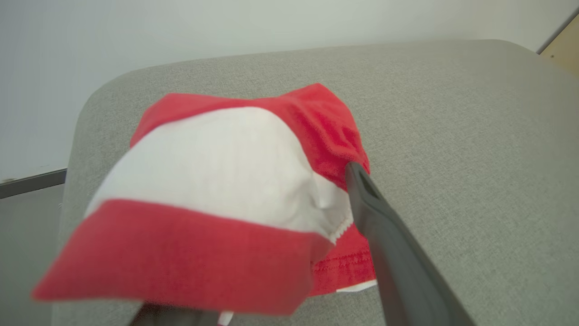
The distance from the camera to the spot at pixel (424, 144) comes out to 0.237 m.
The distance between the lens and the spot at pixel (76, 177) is 0.190 m.
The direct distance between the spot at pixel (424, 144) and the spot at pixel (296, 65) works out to 0.179 m.
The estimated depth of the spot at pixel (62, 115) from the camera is 0.442 m.
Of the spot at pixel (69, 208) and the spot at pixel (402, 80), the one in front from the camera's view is the spot at pixel (69, 208).
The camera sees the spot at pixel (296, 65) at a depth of 0.291 m.
